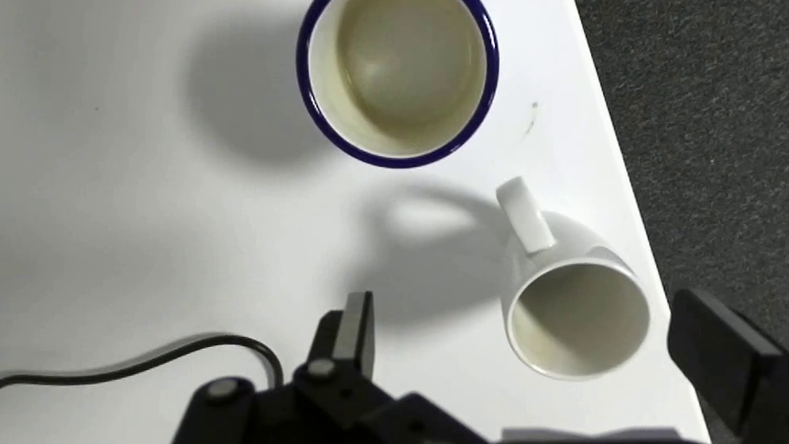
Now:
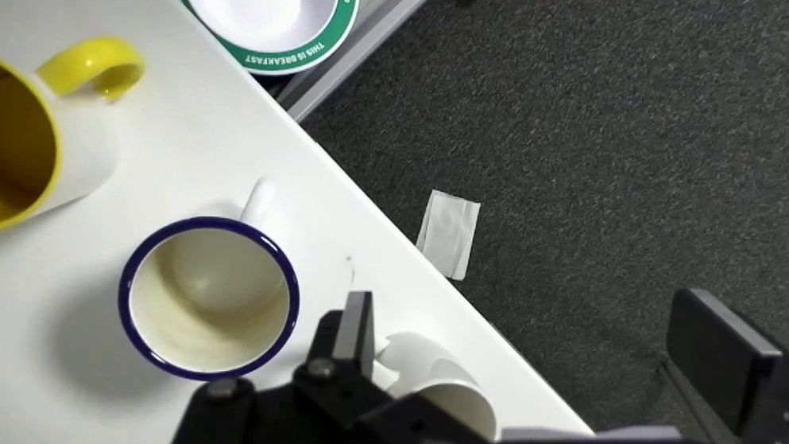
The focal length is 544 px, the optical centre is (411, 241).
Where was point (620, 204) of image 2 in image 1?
[772, 215]
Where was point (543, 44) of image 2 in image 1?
[774, 3]
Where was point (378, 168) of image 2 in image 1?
hidden
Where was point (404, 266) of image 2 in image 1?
[586, 137]
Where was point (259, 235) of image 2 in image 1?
[480, 8]
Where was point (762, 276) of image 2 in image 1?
out of view
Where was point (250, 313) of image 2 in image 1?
[409, 123]
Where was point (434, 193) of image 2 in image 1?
hidden
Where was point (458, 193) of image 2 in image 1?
hidden
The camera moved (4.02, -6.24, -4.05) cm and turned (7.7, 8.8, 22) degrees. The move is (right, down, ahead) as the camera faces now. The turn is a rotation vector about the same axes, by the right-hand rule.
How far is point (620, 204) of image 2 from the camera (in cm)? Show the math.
In image 1: (772, 215)
Lens distortion: small
With the camera's turn undone = (772, 215) rotated by (-7.7, -8.8, -22) degrees = (642, 179)
Parallax in y = 179 − 204 = -25 px
Pixels from centre = 179 − 241 = -62 px
Depth = (focal length × move down − pixels from centre × move ahead) / parallax = (544 × (-6.24) − (-62) × (-4.05)) / (-25) = (-3394.56 − 251.1) / (-25) = -3645.66 / (-25) = 145.8 cm
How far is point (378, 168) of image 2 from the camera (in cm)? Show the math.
In image 1: hidden, so can't triangulate
Depth by eye ≈ 129.4 cm
